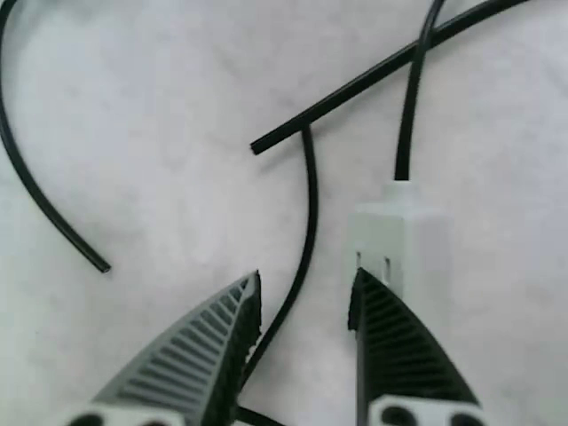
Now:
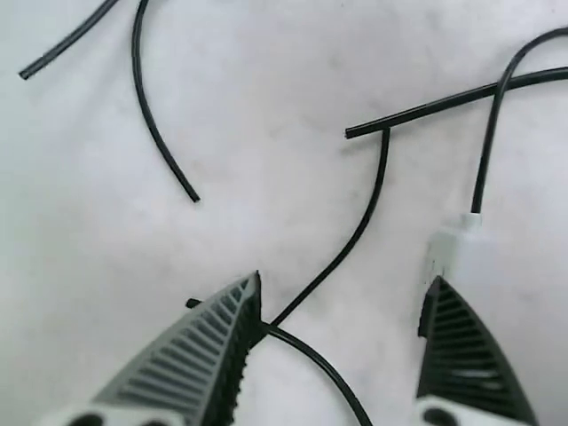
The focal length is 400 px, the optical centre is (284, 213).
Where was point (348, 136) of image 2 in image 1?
[256, 151]
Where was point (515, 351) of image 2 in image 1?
[541, 371]
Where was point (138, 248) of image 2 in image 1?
[57, 339]
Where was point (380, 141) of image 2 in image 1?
[302, 144]
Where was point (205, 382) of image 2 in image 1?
on the gripper
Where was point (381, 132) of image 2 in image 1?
[300, 134]
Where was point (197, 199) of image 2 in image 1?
[107, 268]
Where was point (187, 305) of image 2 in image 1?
hidden
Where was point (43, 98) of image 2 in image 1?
out of view
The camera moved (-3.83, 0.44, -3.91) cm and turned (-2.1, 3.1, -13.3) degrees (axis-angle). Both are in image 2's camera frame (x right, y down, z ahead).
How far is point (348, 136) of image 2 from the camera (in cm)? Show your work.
In image 1: (256, 151)
Lens distortion: small
With the camera's turn undone = (256, 151) rotated by (2.1, -3.1, 13.3) degrees = (251, 128)
Disparity in x = 251 - 348 = -97 px
Pixels from centre = 251 - 284 = -33 px
Depth = (focal length × move right - pixels from centre × move ahead) / disparity = (400 × (-3.83) - (-33) × (-3.91)) / (-97) = (-1532 - 129.03) / (-97) = -1661.03 / (-97) = 17.1 cm
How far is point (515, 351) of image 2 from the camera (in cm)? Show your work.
In image 1: (541, 371)
Lens distortion: small
With the camera's turn undone = (541, 371) rotated by (2.1, -3.1, 13.3) degrees = (469, 400)
Disparity in y = 400 - 351 = 49 px
Pixels from centre = 400 - 213 = 187 px
Depth = (focal length × move down - pixels from centre × move ahead) / disparity = (400 × 0.44 - 187 × (-3.91)) / 49 = (176 - (-731.17)) / 49 = 907.17 / 49 = 18.5 cm
